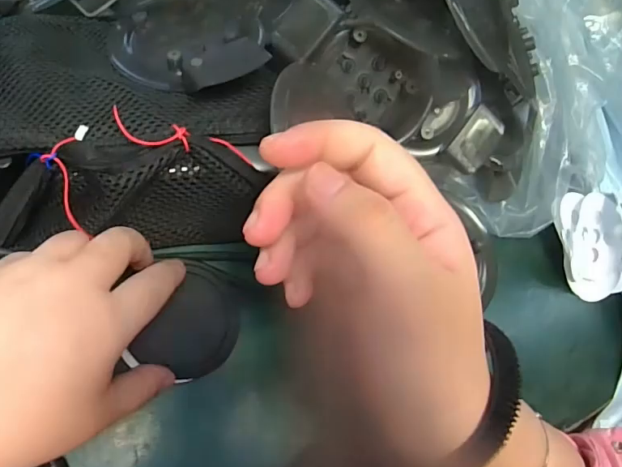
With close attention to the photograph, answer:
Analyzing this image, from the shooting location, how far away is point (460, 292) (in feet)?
0.53

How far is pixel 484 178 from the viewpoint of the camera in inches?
13.27

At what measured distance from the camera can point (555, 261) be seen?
0.35 metres

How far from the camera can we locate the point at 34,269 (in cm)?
17.0

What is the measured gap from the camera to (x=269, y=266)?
0.605 feet

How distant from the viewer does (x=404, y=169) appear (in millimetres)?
172

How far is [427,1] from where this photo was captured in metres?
0.31

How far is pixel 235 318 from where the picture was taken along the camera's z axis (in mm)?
263

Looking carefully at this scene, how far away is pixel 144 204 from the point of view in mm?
227
